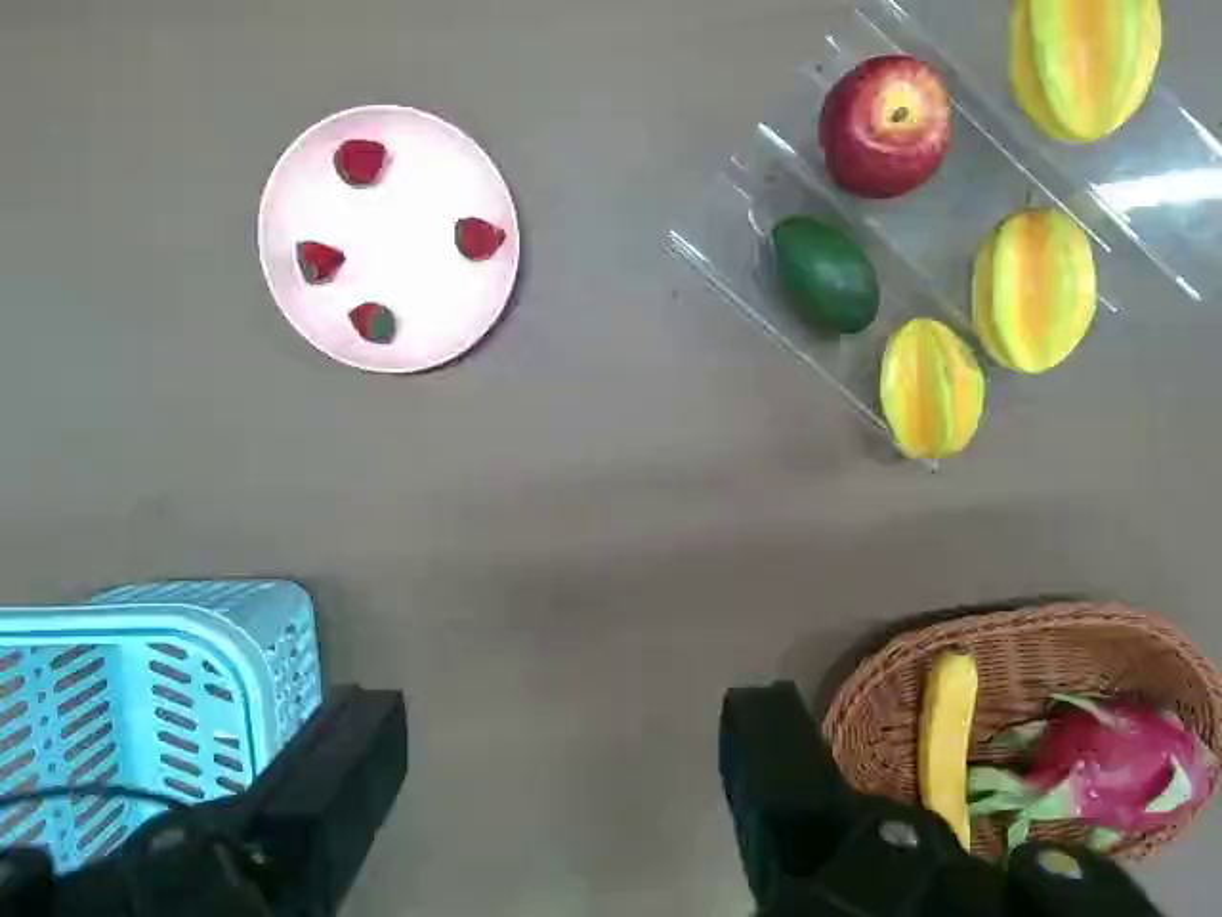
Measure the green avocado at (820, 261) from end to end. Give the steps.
True size: about 9.1 cm
Edges: (798, 216), (855, 331)
Size in pixels = sqrt((855 - 798)^2 + (331 - 216)^2) = 128 px
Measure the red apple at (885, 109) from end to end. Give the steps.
True size: about 7.9 cm
Edges: (885, 56), (885, 197)
Size in pixels = 197 - 56 = 141 px
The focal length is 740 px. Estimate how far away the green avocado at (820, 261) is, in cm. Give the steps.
Distance = focal length * true size / size in pixels = 740 * 9.1 / 128 = 52.6 cm
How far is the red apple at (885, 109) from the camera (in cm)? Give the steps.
Distance = focal length * true size / size in pixels = 740 * 7.9 / 141 = 41.5 cm
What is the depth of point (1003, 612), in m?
0.596
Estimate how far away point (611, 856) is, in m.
0.681
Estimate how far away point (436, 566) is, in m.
0.630
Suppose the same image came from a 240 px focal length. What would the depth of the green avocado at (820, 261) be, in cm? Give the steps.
Distance = focal length * true size / size in pixels = 240 * 9.1 / 128 = 17.1 cm
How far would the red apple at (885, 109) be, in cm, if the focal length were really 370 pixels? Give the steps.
Distance = focal length * true size / size in pixels = 370 * 7.9 / 141 = 20.7 cm
